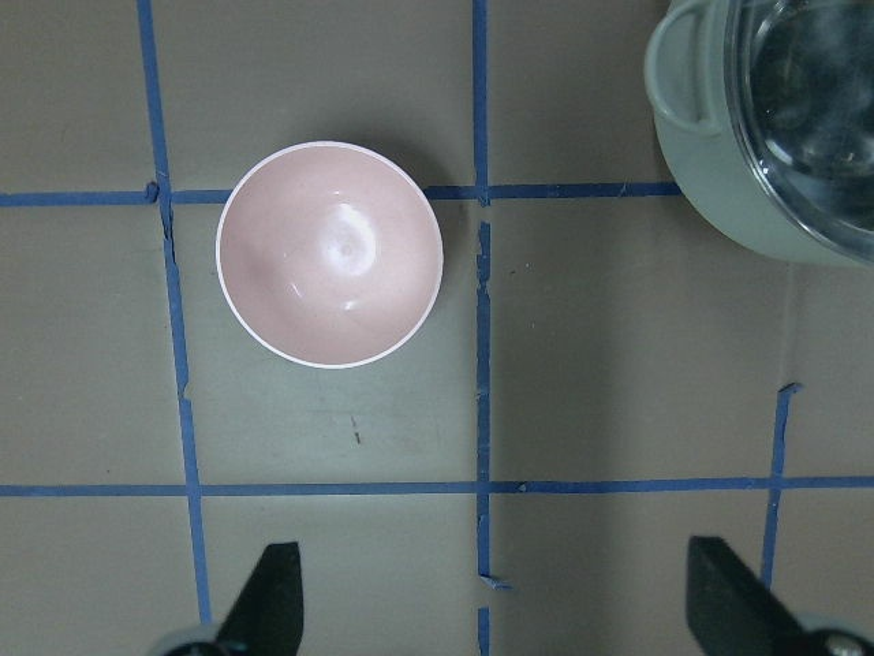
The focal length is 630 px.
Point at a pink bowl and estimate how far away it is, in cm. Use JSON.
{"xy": [329, 246], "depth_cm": 47.4}
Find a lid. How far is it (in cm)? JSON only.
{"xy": [799, 55], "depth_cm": 41.0}
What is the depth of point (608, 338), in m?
0.496
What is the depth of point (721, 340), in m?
0.495
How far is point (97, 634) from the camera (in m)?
0.556
